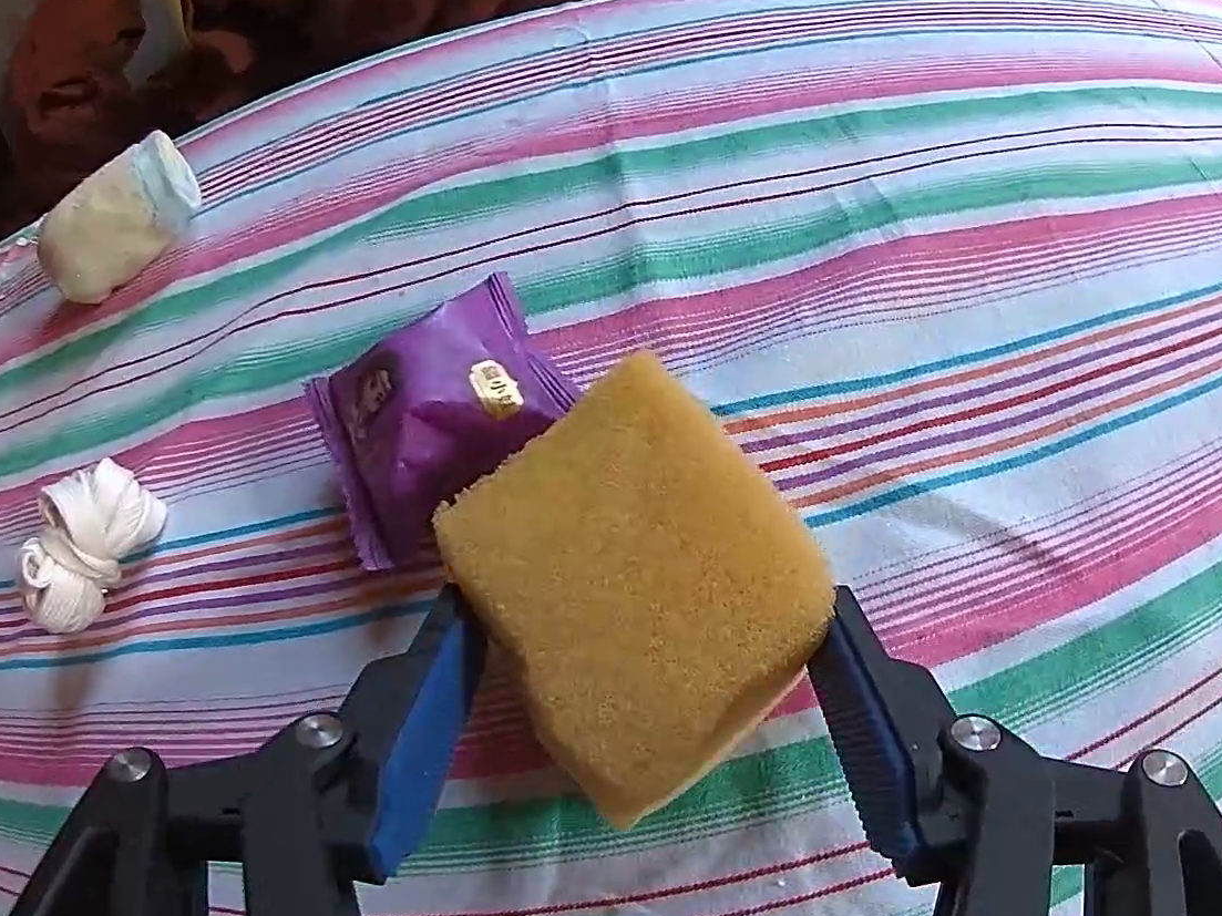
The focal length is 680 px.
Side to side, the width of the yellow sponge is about 2.1 in.
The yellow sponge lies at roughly 4.2 in from the camera.
